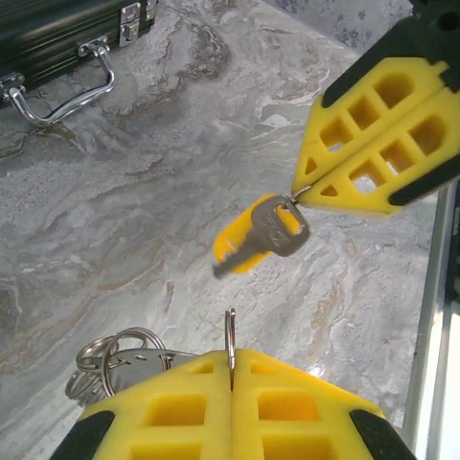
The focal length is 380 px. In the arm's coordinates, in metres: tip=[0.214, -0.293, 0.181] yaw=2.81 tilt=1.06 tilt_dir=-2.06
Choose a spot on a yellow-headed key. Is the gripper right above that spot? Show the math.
Yellow-headed key: at (258, 236)
Going straight down, the gripper lands at: (154, 437)
Gap right in the picture ≈ 0.022 m
Gap up in the picture ≈ 0.066 m
Picture right, in the arm's axes = (cos(yaw), sin(yaw)) = (cos(2.81), sin(2.81)) = (-0.946, 0.326)
Picture up, in the arm's axes = (-sin(yaw), cos(yaw)) = (-0.326, -0.946)
Move = gap right * picture right + gap up * picture up = 0.022 * (-0.946, 0.326) + 0.066 * (-0.326, -0.946) = (-0.042, -0.055) m
New position = tip + move = (0.214, -0.293) + (-0.042, -0.055) = (0.172, -0.348) m
Length of the move = sqrt((-0.042)^2 + (-0.055)^2) = 0.069 m
Lined up (within 0.02 m)? 0.069 >= 0.02, so no
